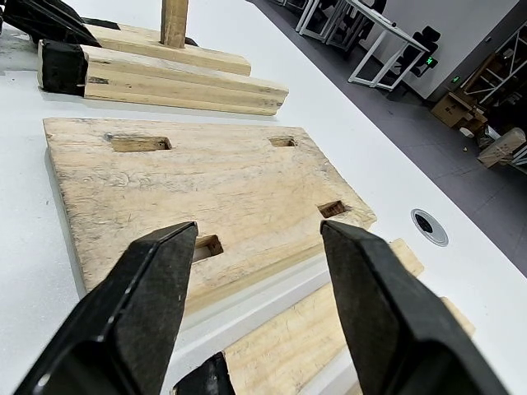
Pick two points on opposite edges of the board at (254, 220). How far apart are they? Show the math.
Real size ≈ 22.3 cm
Edge pixels: (66, 212), (369, 225)
Apparent size = √((369 - 66)² + (225 - 212)²) = 303 px
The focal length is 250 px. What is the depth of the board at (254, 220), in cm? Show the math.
Depth = focal length × real size / apparent size = 250 × 22.3 / 303 = 18.4 cm
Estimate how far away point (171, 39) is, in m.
0.260
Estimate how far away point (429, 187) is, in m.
0.405
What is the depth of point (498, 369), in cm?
22.2
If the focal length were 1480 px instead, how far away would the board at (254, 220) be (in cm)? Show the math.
Depth = focal length × real size / apparent size = 1480 × 22.3 / 303 = 108.9 cm
